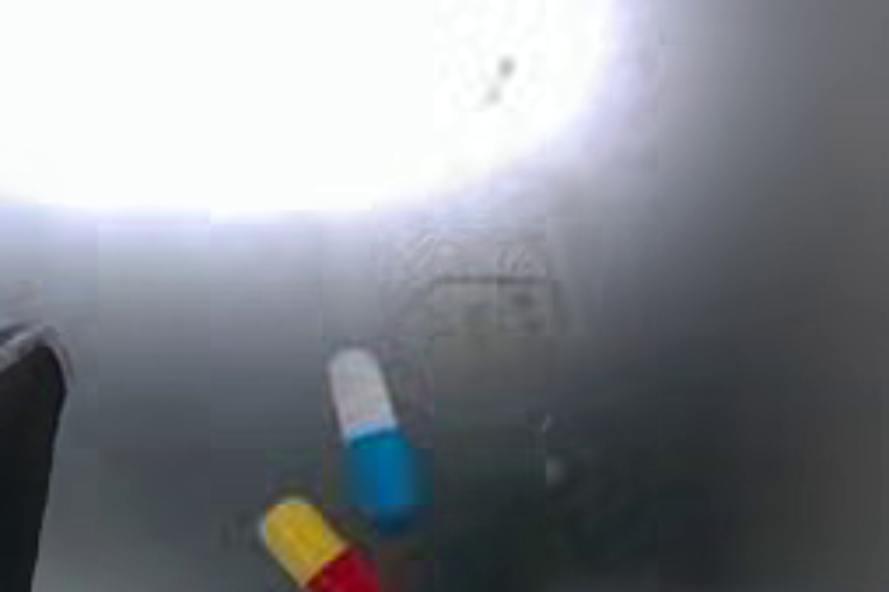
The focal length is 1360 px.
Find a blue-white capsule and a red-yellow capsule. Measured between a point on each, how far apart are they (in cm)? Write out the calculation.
Blue-white capsule: pixel (383, 471), depth ≈ 18.0 cm
Red-yellow capsule: pixel (306, 544), depth ≈ 17.7 cm
Gap across the image ≈ 1.4 cm
Depth gap = 18.0 - 17.7 = 0.3 cm
Straight-line distance = sqrt(gap across the image^2 + depth gap^2) = sqrt(1.4^2 + 0.3^2) = 1.4 cm
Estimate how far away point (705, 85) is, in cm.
19.4
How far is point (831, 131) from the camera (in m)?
0.193
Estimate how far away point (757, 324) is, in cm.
18.7
